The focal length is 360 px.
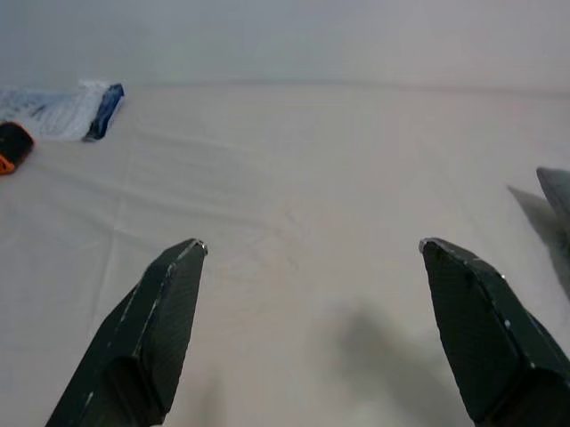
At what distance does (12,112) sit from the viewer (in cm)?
70.8

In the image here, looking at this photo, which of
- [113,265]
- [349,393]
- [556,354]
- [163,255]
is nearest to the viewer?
[556,354]

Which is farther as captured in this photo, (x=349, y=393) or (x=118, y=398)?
(x=349, y=393)

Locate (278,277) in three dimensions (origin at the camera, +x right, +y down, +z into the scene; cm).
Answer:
(-1.1, 7.7, 42.8)

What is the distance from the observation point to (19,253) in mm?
462

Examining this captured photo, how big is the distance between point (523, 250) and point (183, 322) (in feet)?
1.668

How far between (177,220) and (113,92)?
0.415m

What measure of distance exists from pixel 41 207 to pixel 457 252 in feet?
1.949

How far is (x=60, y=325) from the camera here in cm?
38.5

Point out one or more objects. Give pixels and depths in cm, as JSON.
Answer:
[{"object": "pillow", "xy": [556, 191], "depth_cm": 46.7}]

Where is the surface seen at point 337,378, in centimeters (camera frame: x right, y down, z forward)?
(4.7, 15.9, 34.3)

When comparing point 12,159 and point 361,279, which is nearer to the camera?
point 361,279

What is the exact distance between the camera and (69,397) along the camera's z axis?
6.0 cm

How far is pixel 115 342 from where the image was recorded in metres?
0.068

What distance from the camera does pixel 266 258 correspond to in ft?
1.471

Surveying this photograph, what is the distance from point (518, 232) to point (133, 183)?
0.570 metres

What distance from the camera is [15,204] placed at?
1.758 ft

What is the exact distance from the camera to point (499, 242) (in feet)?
1.575
